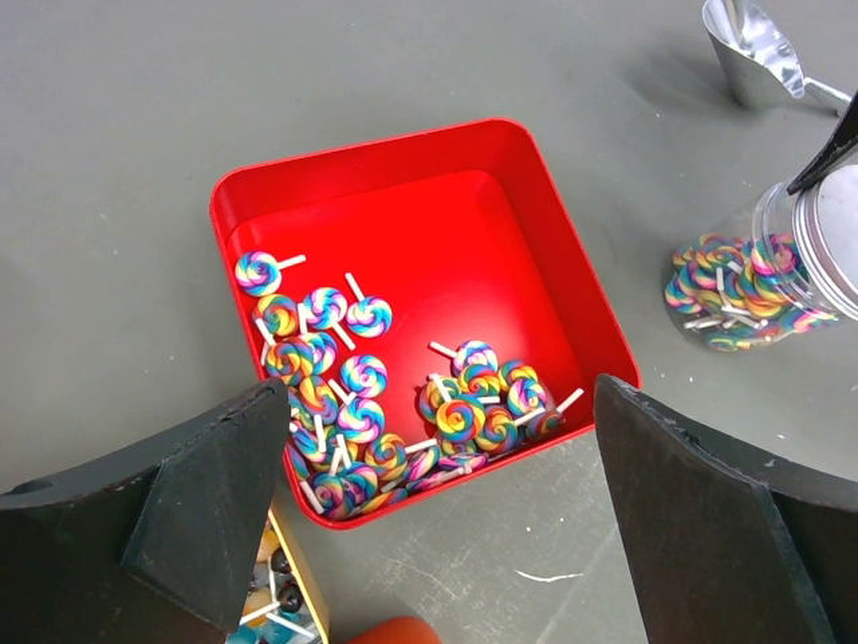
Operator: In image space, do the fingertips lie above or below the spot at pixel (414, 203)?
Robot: below
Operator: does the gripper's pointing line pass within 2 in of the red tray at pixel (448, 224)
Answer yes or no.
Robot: no
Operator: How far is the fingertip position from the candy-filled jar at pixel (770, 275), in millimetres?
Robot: 224 mm
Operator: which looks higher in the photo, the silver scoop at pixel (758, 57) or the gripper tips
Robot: the silver scoop at pixel (758, 57)
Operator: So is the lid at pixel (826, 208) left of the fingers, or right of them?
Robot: right
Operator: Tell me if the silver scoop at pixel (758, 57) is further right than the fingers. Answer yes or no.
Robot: yes
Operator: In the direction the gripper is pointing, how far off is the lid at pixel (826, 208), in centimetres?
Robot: 13.0 cm
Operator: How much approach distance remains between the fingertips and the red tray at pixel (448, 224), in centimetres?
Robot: 18.6 cm
